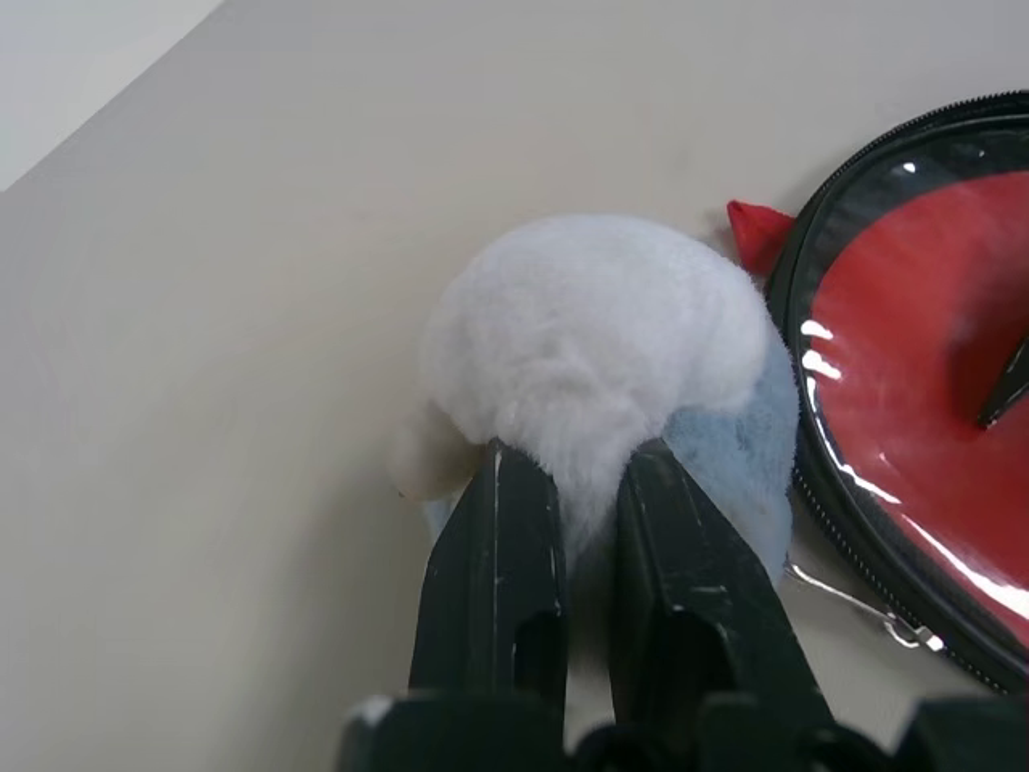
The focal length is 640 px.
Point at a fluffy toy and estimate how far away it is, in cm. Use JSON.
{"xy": [613, 362], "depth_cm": 8.5}
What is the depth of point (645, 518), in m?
0.069
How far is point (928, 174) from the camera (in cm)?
20.5
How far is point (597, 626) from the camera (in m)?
0.077
